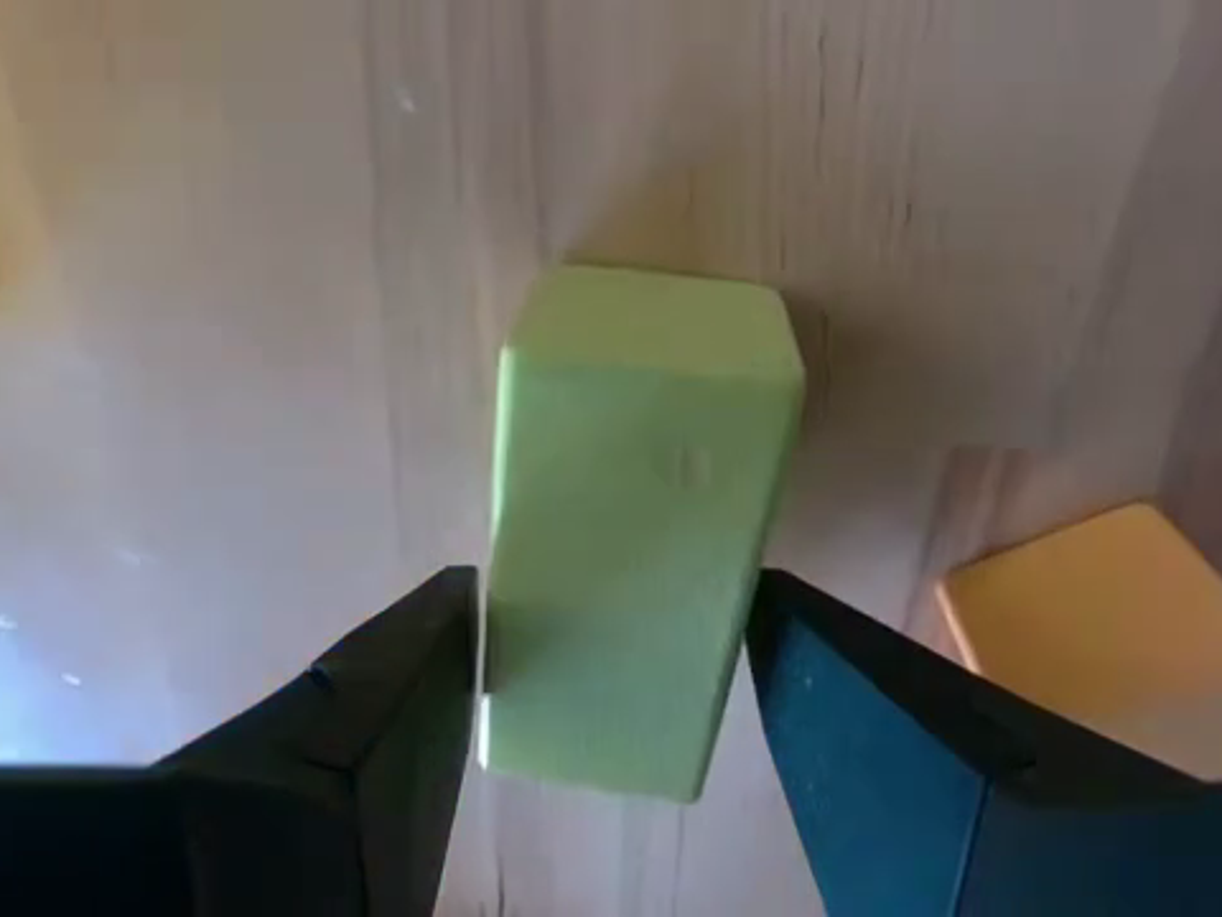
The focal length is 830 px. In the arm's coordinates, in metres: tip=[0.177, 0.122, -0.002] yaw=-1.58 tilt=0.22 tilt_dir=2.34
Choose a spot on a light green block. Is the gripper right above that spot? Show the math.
Light green block: pixel (640, 520)
Where the gripper would land: (629, 609)
Offset right in the image ≈ 0.001 m
Offset up in the image ≈ 0.024 m
Image right, in the arm's axes = (cos(yaw), sin(yaw)) = (cos(-1.58), sin(-1.58)) = (-0.009, -1.000)
Image up, in the arm's axes = (-sin(yaw), cos(yaw)) = (1.000, -0.009)
Move = offset right × image right + offset up × image up = 0.001 × (-0.009, -1.000) + 0.024 × (1.000, -0.009) = (0.024, -0.001) m
Target = tip + move = (0.177, 0.122) + (0.024, -0.001) = (0.201, 0.121) m
Distance to move = √(0.024² + (-0.001)²) = 0.024 m
Lined up (within 0.02 m)? 0.024 ≥ 0.02, so no
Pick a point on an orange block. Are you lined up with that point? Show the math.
Orange block: pixel (1098, 635)
Where the gripper would land: (629, 609)
Offset right in the image ≈ 0.055 m
Offset up in the image ≈ 0.006 m, after correcting for the viewing angle (in raw pixels, the point is below the landing spot)
Image right, in the arm's axes = (cos(yaw), sin(yaw)) = (cos(-1.58), sin(-1.58)) = (-0.009, -1.000)
Image up, in the arm's axes = (-sin(yaw), cos(yaw)) = (1.000, -0.009)
Move = offset right × image right + offset up × image up = 0.055 × (-0.009, -1.000) + 0.006 × (1.000, -0.009) = (0.006, -0.055) m
Target = tip + move = (0.177, 0.122) + (0.006, -0.055) = (0.183, 0.067) m
Distance to move = √(0.006² + (-0.055)²) = 0.055 m
Lined up (within 0.02 m)? 0.055 ≥ 0.02, so no
